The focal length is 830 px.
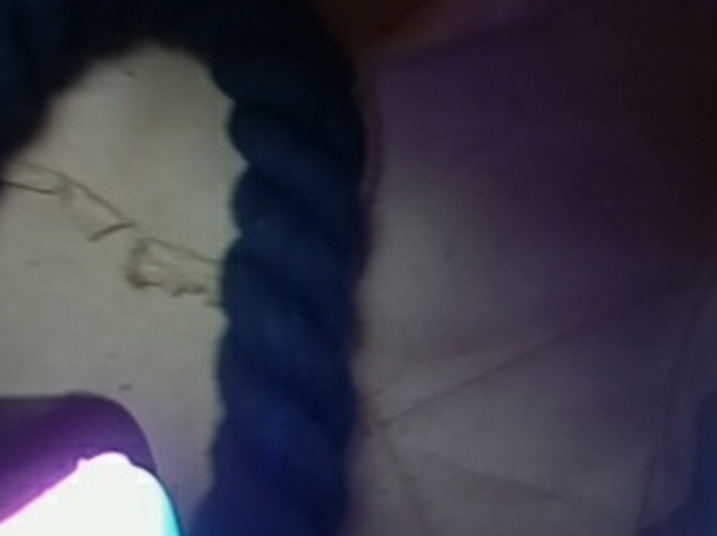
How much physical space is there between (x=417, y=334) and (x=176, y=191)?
0.041 metres

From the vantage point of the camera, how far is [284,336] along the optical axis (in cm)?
10.8

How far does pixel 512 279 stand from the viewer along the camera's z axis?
11.8cm

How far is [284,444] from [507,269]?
0.039 meters

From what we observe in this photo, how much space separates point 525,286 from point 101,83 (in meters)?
0.070

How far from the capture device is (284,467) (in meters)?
0.107

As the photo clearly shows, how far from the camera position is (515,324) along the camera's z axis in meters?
0.117

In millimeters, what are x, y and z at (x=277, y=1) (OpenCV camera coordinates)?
(-12, -37, 114)

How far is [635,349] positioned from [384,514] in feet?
0.134

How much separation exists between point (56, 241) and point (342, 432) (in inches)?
2.00

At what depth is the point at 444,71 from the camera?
0.120 m

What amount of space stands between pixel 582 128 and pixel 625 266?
0.021 meters

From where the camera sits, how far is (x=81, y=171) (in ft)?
0.410

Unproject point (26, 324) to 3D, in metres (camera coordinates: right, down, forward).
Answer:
(-0.047, 0.008, 0.123)

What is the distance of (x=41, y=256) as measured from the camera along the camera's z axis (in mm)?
124

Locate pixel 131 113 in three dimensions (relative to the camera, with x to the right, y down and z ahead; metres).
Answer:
(-0.034, -0.023, 0.126)

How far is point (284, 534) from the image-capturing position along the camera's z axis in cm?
10.7

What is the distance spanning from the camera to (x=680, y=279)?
4.54 inches
